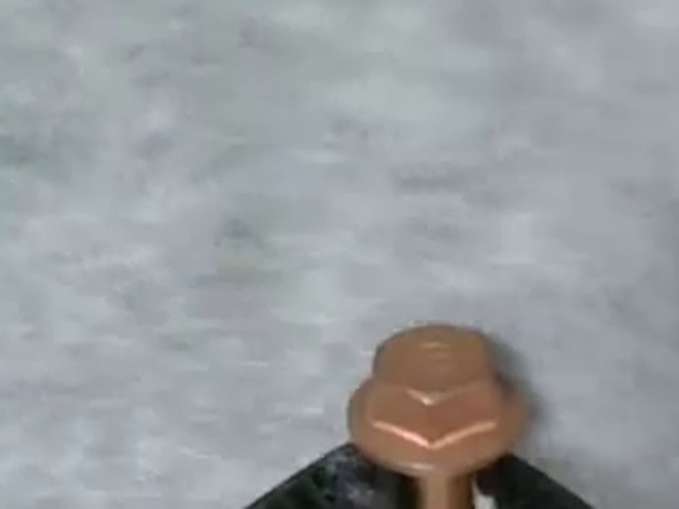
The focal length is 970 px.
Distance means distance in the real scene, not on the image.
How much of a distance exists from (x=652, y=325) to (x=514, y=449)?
2.6 cm

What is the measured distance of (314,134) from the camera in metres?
0.115

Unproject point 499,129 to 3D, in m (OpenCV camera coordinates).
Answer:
(0.018, -0.015, 0.111)

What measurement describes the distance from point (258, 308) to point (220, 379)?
0.48 inches

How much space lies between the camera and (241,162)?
11.8 centimetres

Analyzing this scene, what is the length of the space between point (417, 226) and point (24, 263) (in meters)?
0.049

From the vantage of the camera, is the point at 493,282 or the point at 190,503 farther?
the point at 190,503

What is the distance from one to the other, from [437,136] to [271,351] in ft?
0.120

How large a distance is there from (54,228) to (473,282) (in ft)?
0.169

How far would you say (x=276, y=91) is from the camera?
113mm

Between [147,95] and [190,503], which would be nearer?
[147,95]

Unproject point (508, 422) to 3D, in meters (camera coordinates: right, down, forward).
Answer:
(0.020, 0.020, 0.112)

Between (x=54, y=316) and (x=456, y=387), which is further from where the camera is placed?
(x=54, y=316)

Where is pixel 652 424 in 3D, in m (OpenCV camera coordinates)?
(0.042, 0.023, 0.125)

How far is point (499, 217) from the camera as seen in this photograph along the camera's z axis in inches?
4.56

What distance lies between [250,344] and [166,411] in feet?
0.053

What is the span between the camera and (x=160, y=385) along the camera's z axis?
133 mm

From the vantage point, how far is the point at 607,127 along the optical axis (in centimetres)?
10.9

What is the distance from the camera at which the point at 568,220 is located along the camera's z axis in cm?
11.5

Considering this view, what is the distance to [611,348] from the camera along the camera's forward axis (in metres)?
0.121

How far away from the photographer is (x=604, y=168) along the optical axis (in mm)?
111
